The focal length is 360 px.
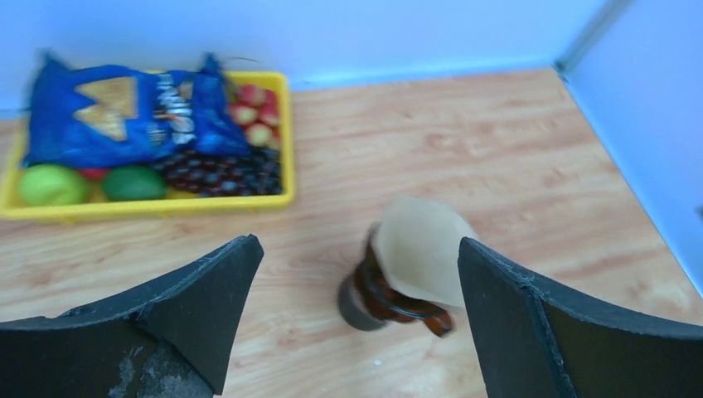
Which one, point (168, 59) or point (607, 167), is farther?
point (607, 167)

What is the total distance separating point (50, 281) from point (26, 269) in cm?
3.6

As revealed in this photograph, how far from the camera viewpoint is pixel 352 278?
45.2 centimetres

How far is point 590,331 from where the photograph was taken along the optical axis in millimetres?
65

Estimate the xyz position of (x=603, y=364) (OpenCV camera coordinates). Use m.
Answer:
(0.043, 0.028, 0.062)

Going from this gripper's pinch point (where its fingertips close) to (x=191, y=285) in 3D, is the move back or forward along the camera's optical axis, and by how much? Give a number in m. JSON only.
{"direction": "back", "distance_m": 0.057}

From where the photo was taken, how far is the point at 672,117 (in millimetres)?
672

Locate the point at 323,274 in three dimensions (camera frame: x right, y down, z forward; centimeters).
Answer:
(-5.1, 10.7, 53.3)

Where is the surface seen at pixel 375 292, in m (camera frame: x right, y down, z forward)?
(0.016, 0.083, 0.329)

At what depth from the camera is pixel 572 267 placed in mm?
605

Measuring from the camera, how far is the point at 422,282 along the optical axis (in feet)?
1.03

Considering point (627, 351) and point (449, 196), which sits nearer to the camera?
point (627, 351)

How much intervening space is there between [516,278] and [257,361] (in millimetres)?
450

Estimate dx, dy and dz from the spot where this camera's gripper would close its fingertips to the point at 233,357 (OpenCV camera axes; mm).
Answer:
(-161, 186, 315)

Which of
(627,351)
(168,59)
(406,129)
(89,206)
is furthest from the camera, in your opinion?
(406,129)

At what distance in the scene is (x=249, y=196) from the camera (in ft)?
1.72

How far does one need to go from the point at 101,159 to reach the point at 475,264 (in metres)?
0.52

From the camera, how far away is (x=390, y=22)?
2.065ft

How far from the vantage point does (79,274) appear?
1.570ft

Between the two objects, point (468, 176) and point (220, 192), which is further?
point (468, 176)

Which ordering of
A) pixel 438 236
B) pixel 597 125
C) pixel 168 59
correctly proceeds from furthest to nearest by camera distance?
pixel 597 125 → pixel 168 59 → pixel 438 236

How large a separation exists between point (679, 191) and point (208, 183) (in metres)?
0.85

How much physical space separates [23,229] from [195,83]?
312 millimetres

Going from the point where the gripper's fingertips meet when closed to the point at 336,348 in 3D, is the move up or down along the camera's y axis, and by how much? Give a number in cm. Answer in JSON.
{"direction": "down", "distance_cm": 18.3}

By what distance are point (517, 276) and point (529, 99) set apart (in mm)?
785

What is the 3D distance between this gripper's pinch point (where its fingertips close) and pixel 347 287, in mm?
342

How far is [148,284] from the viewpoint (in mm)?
93
